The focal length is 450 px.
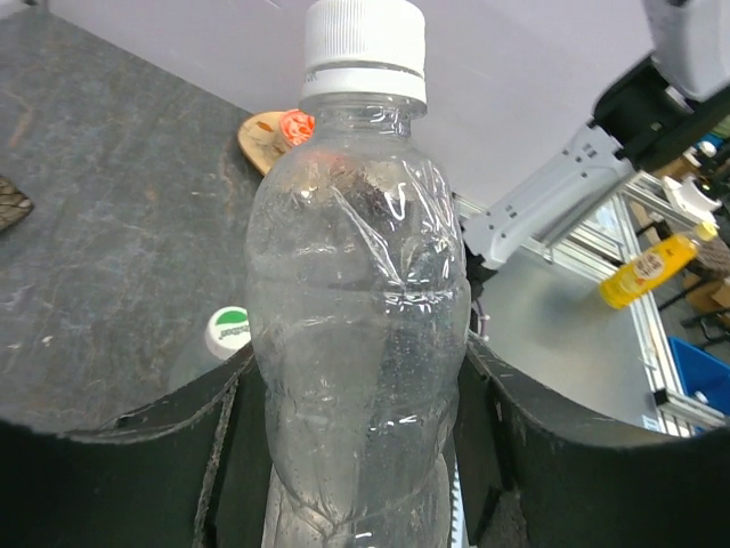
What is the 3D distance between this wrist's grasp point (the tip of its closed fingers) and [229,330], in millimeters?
156

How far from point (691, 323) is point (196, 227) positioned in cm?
290.0

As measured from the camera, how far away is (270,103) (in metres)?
0.814

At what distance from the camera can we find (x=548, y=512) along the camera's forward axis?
0.210ft

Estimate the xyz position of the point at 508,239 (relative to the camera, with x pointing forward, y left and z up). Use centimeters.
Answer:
(53.1, -16.2, 4.3)

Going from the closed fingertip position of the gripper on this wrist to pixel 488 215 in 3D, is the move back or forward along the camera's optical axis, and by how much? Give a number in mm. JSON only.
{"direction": "forward", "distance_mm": 397}

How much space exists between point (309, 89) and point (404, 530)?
0.109 metres

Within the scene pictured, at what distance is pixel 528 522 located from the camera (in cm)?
7.0

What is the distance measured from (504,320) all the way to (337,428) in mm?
679

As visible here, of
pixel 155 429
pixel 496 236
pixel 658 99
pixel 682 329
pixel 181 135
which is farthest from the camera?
pixel 682 329

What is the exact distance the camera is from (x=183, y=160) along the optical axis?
651 mm

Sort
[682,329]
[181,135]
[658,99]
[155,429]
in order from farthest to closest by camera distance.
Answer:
[682,329] > [181,135] > [658,99] > [155,429]

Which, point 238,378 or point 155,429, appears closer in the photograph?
point 155,429

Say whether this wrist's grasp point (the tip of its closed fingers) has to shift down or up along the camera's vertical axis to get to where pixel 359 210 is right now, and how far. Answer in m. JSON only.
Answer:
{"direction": "up", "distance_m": 0.032}

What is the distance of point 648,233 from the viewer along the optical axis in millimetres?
1609

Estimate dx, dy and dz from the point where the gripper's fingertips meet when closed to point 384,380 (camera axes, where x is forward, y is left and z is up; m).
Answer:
(-0.054, -0.004, -0.004)

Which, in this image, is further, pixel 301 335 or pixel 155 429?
pixel 301 335

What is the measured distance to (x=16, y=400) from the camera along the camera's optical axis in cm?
40.1

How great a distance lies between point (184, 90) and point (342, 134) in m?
0.762

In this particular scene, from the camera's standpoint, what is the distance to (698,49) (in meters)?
0.354

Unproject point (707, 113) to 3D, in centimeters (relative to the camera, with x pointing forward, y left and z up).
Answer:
(41.1, -31.3, 15.1)

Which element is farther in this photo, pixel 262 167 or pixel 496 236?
pixel 262 167

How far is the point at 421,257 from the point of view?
95mm

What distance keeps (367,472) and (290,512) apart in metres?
0.024

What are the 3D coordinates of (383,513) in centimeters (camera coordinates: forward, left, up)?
(10.5, -0.3, -5.6)

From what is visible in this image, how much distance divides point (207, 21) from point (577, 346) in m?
0.832

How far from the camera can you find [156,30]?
75.1 cm
